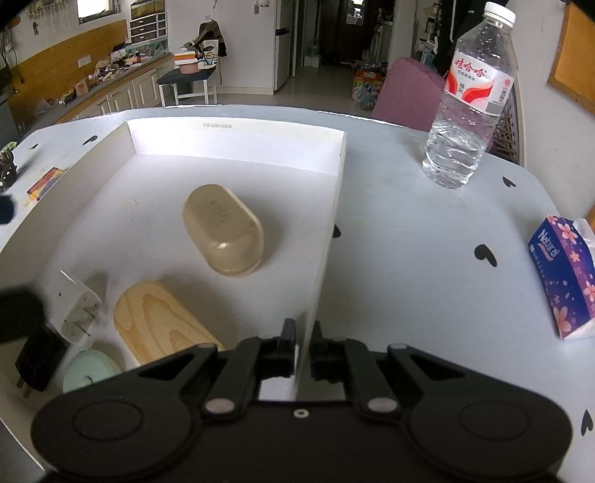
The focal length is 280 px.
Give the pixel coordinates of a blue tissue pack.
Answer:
[565, 274]

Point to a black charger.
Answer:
(37, 360)

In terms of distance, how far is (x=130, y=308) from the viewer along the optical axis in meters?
0.140

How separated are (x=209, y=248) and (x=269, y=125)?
146mm

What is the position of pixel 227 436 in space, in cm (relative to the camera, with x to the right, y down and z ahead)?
(-1.5, 3.6, 4.5)

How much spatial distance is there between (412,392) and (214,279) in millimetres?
153

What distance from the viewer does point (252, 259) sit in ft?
0.560

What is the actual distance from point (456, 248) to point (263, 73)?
256.8 centimetres

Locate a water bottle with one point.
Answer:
(468, 108)

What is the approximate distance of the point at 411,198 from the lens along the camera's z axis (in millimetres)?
258

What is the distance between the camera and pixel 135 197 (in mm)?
234

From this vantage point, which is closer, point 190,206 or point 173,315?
point 173,315

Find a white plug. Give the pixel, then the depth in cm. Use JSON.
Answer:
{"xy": [80, 312], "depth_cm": 13.8}

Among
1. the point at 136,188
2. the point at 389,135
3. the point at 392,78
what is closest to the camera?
the point at 136,188

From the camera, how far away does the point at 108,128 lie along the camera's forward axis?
348 millimetres

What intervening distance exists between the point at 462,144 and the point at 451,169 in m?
0.033

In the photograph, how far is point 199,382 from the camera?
0.066 m

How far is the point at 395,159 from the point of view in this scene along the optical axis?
301 millimetres

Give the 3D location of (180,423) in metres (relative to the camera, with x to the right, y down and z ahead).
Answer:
(-0.025, 0.034, 0.045)

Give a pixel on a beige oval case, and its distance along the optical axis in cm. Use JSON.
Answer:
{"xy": [222, 230], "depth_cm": 16.2}

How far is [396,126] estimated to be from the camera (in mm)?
365

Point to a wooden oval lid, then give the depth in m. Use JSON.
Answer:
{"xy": [159, 326], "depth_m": 0.136}

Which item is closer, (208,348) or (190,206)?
(208,348)
